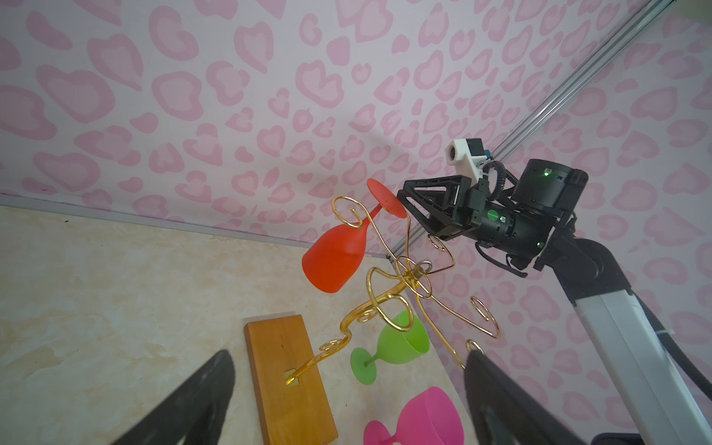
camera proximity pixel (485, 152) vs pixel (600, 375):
pixel (485, 152)
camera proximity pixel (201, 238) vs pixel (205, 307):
pixel (205, 307)
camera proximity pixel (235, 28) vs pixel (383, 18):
pixel (235, 28)
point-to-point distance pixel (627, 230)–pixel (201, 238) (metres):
0.97
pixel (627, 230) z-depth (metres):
0.58
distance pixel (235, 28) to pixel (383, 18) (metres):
0.24
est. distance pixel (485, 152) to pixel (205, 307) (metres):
0.54
